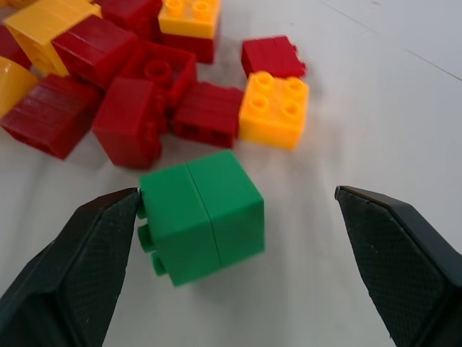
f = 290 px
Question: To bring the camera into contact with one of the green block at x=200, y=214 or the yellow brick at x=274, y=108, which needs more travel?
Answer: the yellow brick

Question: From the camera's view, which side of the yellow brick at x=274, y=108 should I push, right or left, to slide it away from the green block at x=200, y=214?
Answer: left

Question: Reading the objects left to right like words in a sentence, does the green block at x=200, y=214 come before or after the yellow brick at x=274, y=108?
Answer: before

